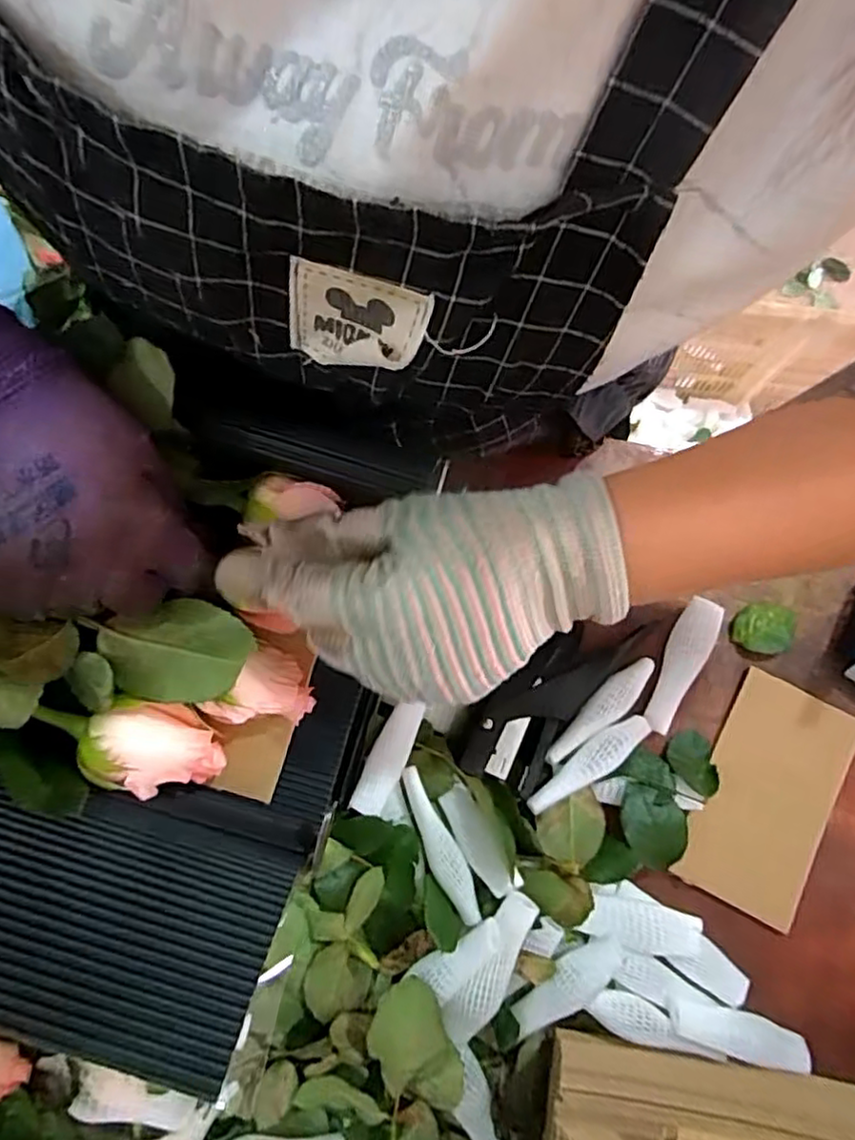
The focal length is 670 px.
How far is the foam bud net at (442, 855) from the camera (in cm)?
38.3
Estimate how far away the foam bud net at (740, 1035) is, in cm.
37.8
